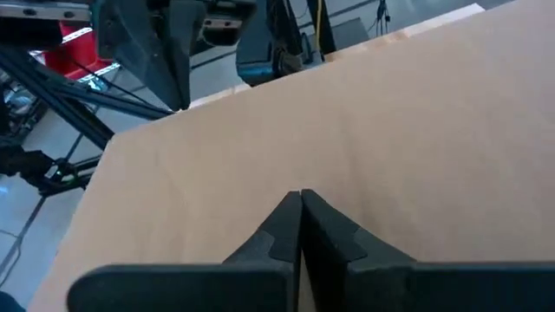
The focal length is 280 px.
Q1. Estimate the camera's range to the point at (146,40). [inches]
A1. 6.9in

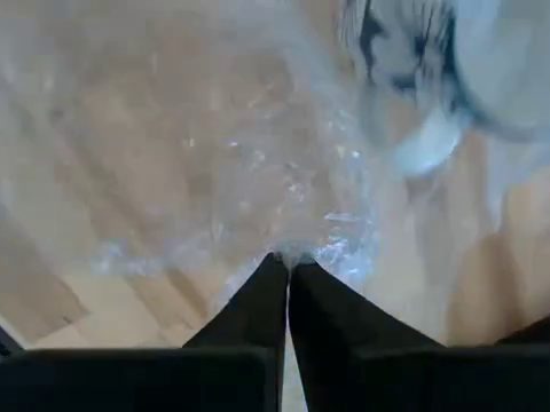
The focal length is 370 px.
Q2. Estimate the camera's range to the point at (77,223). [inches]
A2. 8.2in

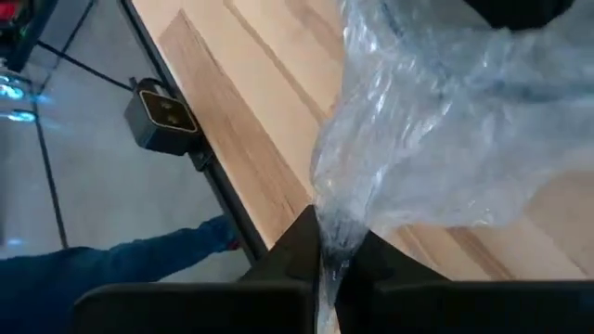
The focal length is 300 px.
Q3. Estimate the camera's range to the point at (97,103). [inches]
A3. 81.3in

